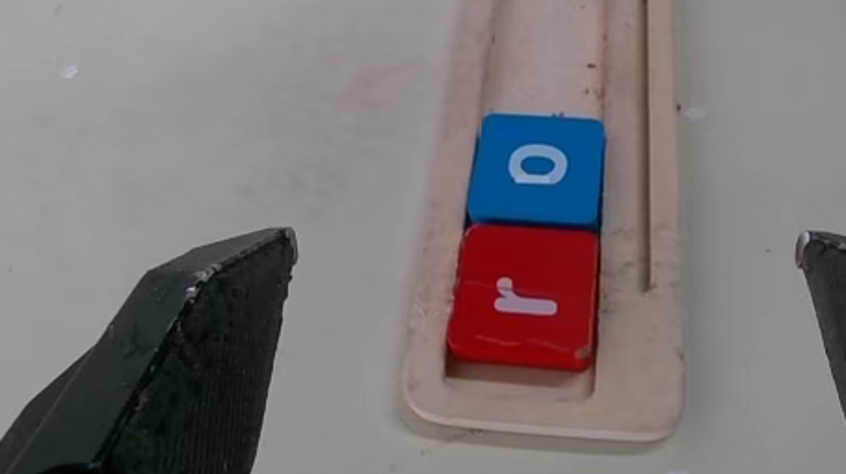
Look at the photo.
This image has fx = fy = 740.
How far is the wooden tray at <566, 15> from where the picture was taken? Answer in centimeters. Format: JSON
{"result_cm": 21.1}
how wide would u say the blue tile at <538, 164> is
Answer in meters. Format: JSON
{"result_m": 0.030}
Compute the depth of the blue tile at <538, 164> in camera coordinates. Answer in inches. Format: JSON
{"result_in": 7.0}
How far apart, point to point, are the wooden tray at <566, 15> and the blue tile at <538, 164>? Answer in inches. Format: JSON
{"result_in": 2.2}
